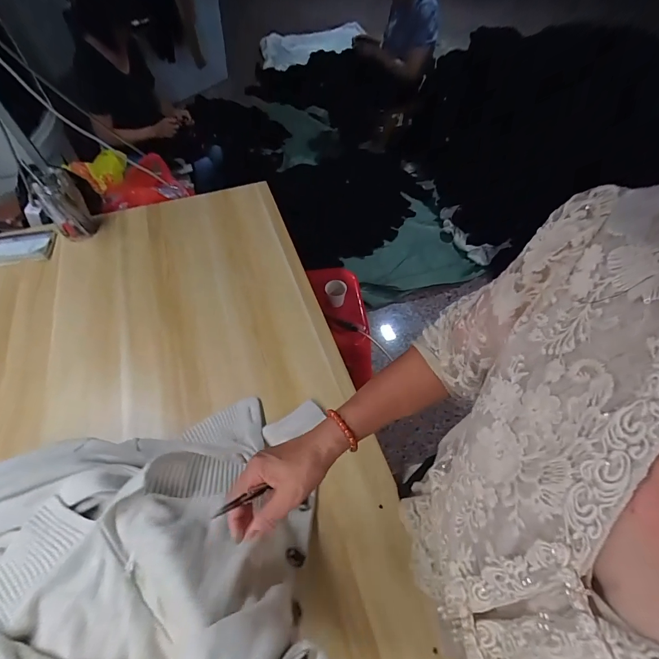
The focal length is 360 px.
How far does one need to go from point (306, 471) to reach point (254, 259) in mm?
628

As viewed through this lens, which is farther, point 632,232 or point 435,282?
point 435,282

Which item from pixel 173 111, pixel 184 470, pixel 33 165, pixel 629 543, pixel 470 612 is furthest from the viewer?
pixel 173 111

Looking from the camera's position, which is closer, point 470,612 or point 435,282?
point 470,612

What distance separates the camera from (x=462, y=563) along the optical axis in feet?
0.984

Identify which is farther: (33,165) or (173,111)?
(173,111)

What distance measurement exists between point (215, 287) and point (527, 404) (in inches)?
28.75

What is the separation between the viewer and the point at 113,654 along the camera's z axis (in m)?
0.395

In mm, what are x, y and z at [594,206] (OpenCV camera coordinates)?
(158, -74, 217)

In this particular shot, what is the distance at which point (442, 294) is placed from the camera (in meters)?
1.739

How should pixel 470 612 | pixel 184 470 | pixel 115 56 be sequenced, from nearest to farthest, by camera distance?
pixel 470 612
pixel 184 470
pixel 115 56

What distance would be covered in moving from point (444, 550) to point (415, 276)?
5.038 ft

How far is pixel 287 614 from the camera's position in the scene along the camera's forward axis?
0.358 meters

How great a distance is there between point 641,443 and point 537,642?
0.152 meters

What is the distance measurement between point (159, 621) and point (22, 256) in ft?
2.769

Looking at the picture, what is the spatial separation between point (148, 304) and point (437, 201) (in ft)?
6.089

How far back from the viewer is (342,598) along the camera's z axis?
0.509 meters

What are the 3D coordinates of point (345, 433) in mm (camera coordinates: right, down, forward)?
(17, 113, 393)

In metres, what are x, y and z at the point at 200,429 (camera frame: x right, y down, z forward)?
(-0.227, 0.176, 0.636)

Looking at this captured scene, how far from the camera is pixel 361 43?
6.790ft

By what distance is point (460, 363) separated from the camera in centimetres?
36.1

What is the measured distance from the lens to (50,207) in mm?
829

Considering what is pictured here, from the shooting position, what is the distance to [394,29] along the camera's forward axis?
2197 mm
